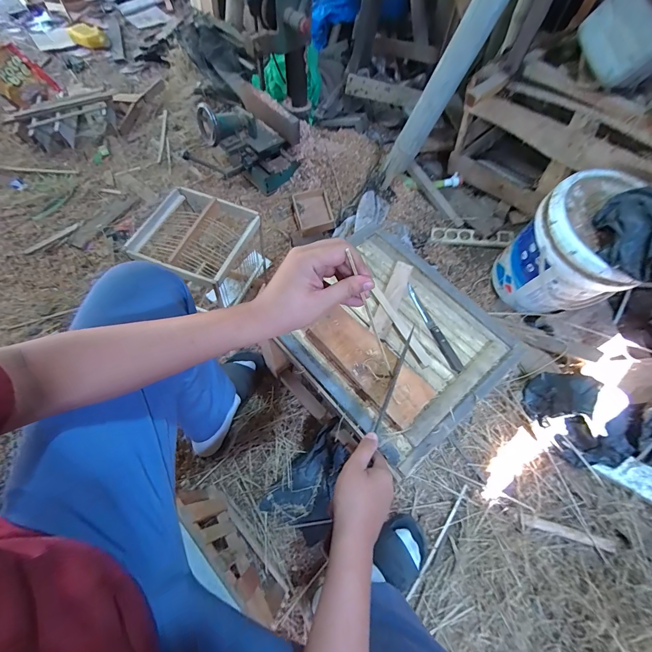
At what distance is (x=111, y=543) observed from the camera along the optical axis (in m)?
0.430

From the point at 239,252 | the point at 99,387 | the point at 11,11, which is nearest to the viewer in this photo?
the point at 99,387

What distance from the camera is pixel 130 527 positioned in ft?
1.442

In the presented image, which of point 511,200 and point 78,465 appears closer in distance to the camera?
point 78,465

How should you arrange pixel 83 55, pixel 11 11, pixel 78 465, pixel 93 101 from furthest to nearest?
1. pixel 11 11
2. pixel 83 55
3. pixel 93 101
4. pixel 78 465

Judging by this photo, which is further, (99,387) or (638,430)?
(638,430)

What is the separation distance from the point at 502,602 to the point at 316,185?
1.253 meters

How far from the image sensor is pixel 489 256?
119.3 cm

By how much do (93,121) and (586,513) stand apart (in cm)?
207.3

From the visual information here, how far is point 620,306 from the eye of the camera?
3.660 ft

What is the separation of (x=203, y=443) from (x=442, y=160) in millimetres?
1396

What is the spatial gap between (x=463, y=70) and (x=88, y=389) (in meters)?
1.137

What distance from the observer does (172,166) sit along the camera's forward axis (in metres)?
1.288

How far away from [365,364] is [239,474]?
476 millimetres

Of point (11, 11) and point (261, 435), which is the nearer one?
point (261, 435)

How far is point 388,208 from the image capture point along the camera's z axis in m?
1.182

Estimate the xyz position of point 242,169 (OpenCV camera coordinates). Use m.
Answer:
(-0.290, -0.541, 1.181)

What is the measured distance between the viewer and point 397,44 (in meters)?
1.588

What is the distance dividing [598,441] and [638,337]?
0.432 m

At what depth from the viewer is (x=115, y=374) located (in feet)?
1.154

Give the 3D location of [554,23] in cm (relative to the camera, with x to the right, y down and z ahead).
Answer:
(80.5, -106.4, 119.7)

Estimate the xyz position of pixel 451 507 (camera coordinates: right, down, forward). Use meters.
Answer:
(0.306, 0.443, 0.833)

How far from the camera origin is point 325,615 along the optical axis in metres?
0.343
